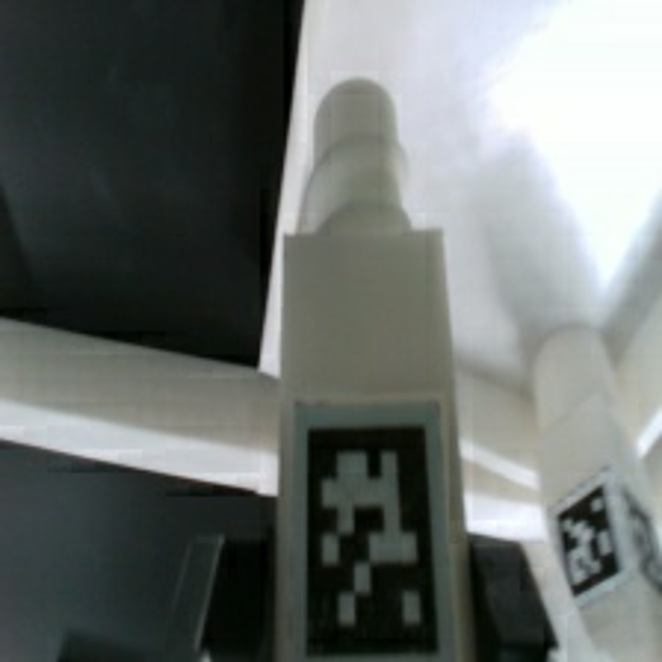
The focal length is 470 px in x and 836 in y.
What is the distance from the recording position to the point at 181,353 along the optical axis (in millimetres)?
249

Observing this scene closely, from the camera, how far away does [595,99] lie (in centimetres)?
16.8

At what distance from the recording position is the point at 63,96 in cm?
19.1

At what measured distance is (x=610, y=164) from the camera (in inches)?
7.05

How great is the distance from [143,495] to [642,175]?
296mm

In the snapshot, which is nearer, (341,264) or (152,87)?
(341,264)

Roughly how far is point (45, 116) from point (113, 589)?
25.5cm

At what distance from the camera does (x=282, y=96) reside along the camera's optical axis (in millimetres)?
181

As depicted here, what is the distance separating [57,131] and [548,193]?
0.203 metres

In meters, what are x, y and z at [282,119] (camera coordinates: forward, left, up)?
(0.186, 0.021, 0.046)

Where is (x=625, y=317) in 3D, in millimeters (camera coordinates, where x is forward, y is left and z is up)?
(209, -129, 2)

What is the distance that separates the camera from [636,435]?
20.4cm

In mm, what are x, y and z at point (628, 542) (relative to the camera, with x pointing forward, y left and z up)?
(172, -108, -45)

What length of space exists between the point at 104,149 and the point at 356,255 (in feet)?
0.516

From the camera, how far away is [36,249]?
0.748 ft

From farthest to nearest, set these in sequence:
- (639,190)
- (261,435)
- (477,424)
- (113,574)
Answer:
(113,574) > (261,435) > (477,424) > (639,190)

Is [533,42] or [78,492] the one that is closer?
[533,42]

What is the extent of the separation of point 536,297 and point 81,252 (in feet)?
0.701

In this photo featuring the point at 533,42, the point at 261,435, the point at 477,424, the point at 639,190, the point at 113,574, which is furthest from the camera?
the point at 113,574

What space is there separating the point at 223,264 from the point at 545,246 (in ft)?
0.472

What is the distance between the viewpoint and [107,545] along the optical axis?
347 mm

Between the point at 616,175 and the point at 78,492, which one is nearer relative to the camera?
the point at 616,175

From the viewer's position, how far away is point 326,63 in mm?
172
